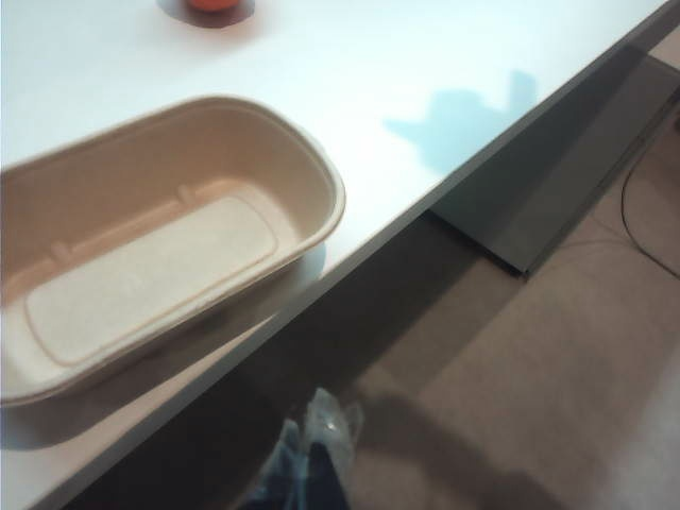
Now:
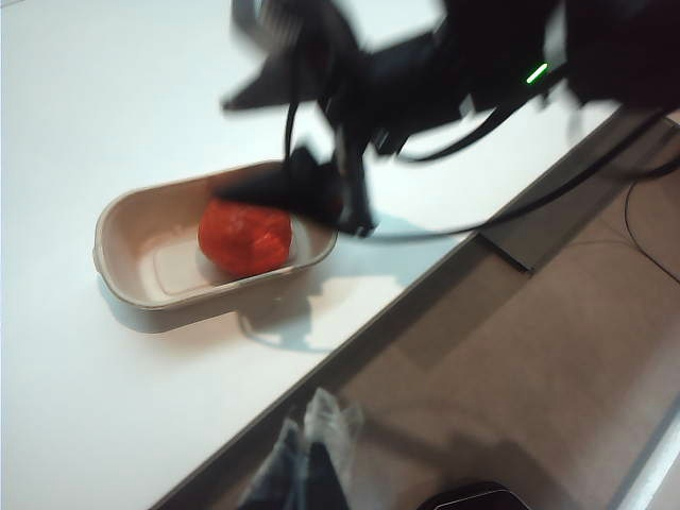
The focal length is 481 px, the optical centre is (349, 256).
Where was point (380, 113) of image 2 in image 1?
moved
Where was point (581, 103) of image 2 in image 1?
moved
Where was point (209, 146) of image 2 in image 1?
[95, 43]
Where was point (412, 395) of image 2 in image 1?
[402, 423]
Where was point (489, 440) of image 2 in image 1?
[495, 472]
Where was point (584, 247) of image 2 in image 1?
[580, 248]
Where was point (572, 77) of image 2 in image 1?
moved
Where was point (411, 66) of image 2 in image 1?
moved
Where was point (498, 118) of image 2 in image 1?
moved
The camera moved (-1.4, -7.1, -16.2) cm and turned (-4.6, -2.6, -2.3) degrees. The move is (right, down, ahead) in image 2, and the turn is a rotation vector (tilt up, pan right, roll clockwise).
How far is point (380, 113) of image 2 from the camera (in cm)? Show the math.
Match in image 1: it moved, so can't triangulate
Estimated depth ≈ 27.1 cm
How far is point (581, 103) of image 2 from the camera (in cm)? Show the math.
Match in image 1: it moved, so can't triangulate
Estimated depth ≈ 24.0 cm
